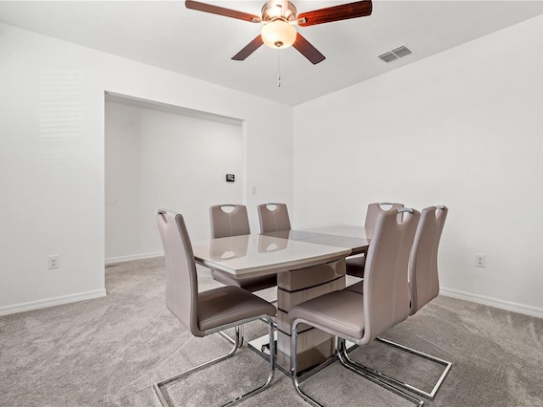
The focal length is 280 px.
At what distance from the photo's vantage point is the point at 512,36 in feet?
8.16

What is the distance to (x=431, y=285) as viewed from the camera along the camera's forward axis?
164cm

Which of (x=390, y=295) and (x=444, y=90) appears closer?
(x=390, y=295)

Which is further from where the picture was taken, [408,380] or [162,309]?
[162,309]

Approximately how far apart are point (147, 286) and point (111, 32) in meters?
2.66

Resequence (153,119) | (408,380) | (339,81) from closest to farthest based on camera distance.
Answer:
(408,380) < (339,81) < (153,119)

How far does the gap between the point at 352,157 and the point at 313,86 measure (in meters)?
1.15

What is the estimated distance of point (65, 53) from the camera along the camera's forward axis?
9.53 feet

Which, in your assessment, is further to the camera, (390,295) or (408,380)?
(408,380)

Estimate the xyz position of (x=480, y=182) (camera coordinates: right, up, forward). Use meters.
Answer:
(2.07, 0.20, 2.70)

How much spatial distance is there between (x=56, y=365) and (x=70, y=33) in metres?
2.85

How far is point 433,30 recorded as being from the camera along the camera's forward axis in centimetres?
257

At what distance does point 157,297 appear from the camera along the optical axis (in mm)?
2973

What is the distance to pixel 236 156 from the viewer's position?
577 cm

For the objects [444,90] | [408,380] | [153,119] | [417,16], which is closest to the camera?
[408,380]

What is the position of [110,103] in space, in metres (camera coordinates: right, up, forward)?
(-2.50, 1.56, 4.49)

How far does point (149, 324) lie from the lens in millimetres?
2341

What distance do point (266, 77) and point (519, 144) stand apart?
285 cm

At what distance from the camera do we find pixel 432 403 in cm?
134

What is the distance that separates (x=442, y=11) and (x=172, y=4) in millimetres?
2223

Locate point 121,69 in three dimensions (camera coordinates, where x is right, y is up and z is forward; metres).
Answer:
(-1.67, 1.50, 3.22)

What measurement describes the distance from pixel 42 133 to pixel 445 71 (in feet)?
13.5

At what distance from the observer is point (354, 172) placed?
3.90 metres
